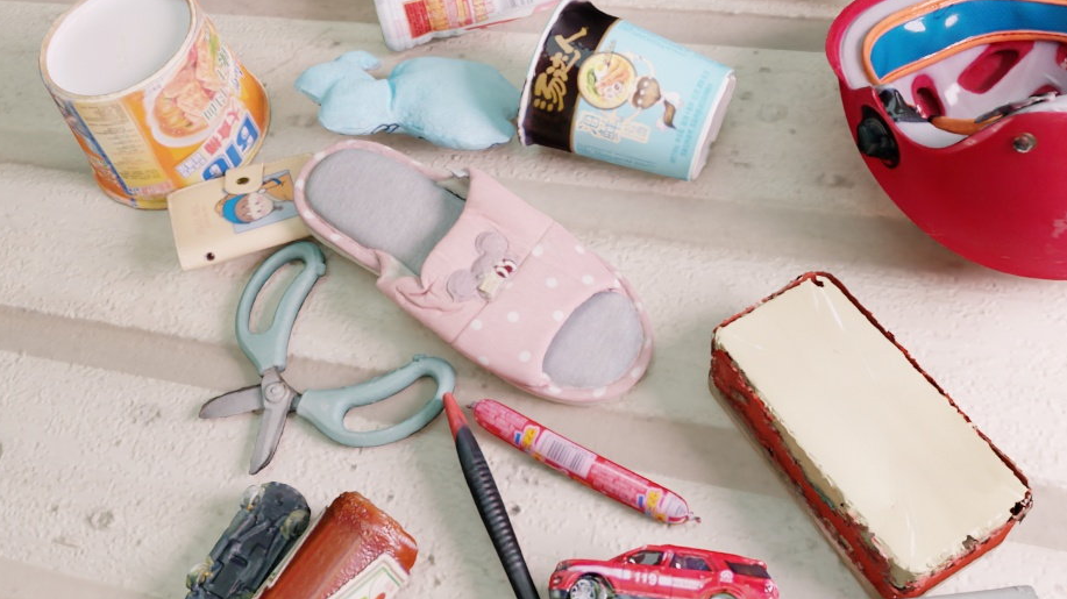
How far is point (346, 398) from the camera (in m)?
0.69
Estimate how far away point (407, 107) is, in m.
0.75
